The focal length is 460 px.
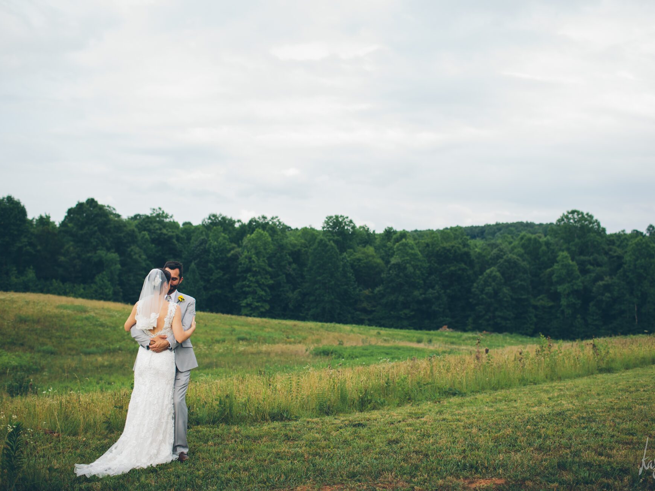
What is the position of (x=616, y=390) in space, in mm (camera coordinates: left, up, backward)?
(-6224, -3119, -10029)

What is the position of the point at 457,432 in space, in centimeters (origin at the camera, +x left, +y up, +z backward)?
(-201, -288, -712)

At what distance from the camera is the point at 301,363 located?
2043 centimetres

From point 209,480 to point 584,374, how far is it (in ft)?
40.6

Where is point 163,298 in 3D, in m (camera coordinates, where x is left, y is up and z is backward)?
(2.33, -0.75, -6.47)

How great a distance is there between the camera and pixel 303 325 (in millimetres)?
41084

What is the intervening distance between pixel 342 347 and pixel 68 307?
20.1 metres

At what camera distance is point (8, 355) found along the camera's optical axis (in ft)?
68.0

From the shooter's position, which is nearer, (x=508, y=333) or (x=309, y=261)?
(x=508, y=333)

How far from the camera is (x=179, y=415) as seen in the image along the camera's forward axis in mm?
6249

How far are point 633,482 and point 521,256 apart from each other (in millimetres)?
78394

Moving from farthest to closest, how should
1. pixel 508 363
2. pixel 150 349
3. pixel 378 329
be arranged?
pixel 378 329, pixel 508 363, pixel 150 349

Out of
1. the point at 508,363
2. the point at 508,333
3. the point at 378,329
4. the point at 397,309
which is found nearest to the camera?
the point at 508,363

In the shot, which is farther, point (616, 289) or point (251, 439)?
point (616, 289)

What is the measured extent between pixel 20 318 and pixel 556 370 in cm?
2785

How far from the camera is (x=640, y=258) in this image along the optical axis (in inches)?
2618

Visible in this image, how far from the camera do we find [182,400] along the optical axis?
6362 millimetres

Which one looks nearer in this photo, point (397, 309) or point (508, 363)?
point (508, 363)

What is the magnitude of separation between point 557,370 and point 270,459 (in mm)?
10597

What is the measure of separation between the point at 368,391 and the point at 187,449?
4.99 meters

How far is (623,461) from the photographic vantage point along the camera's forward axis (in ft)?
17.9

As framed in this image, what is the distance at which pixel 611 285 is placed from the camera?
66851mm

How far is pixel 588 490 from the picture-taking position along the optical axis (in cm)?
478
